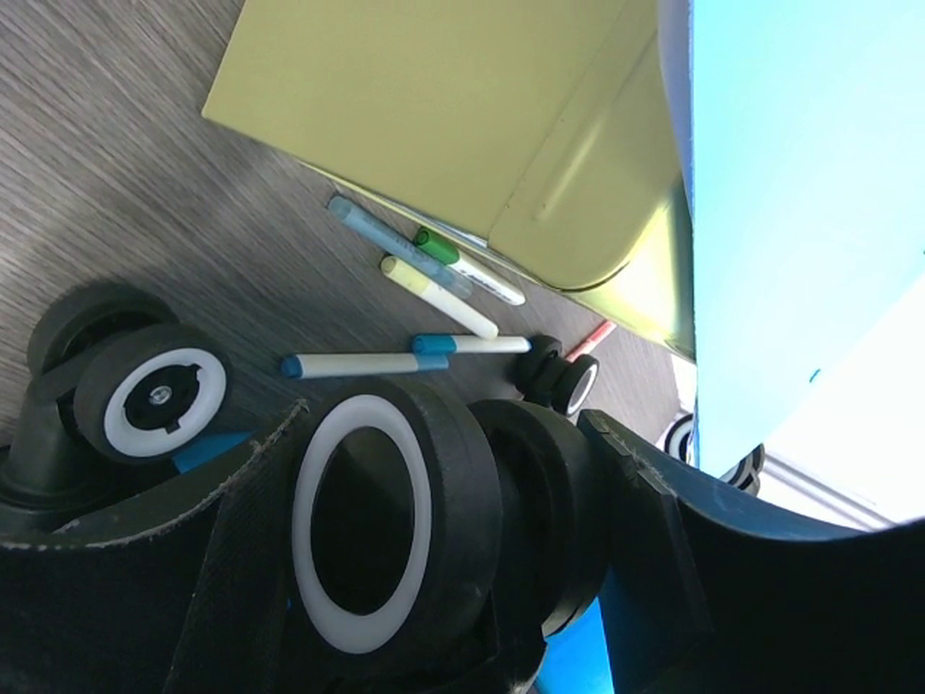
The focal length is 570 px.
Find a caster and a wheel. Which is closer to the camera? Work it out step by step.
Caster: at (551, 382), depth ≈ 47.0 cm
Wheel: at (155, 386), depth ≈ 20.5 cm
Compare the depths: 20.5 < 47.0
Answer: wheel
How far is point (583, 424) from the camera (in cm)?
14.1
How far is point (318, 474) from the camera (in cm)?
11.1
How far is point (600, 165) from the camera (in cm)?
11.2
